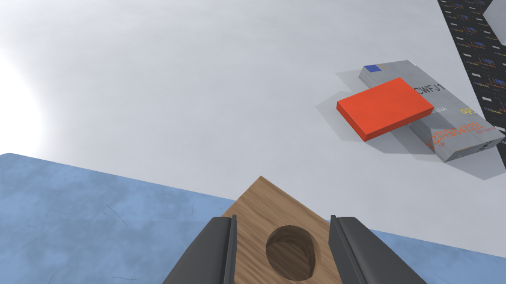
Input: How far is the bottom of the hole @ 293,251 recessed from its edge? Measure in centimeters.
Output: 2.0 cm.
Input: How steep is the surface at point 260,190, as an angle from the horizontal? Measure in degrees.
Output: 0°.
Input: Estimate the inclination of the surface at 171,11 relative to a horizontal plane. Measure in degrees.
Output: 0°.
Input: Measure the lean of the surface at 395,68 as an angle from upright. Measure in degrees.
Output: 90°.
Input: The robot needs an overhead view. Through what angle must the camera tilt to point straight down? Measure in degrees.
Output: 43°.
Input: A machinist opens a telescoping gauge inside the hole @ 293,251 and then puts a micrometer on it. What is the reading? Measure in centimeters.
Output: 2.6 cm.
